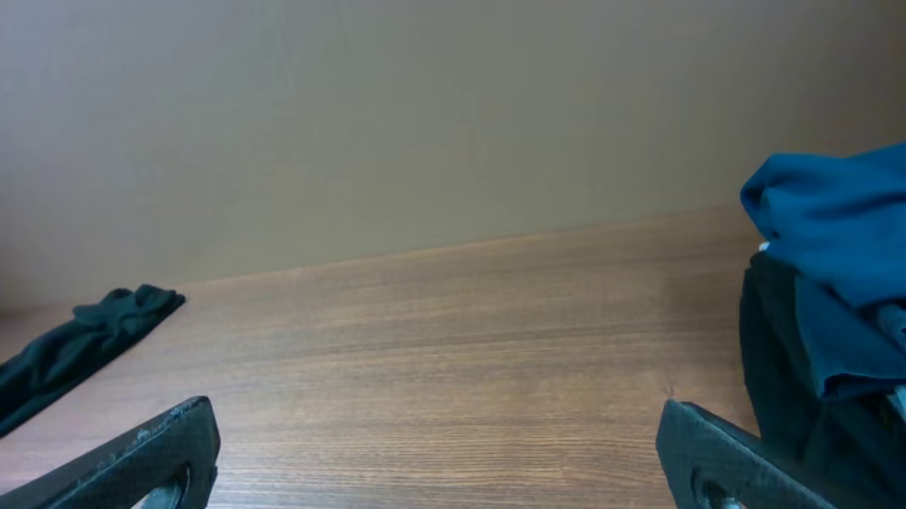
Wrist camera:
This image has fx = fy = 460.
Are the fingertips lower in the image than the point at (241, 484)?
no
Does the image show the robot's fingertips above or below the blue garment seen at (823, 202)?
below
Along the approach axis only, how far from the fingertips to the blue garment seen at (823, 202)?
0.203 m
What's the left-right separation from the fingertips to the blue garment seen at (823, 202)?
0.234 m to the right
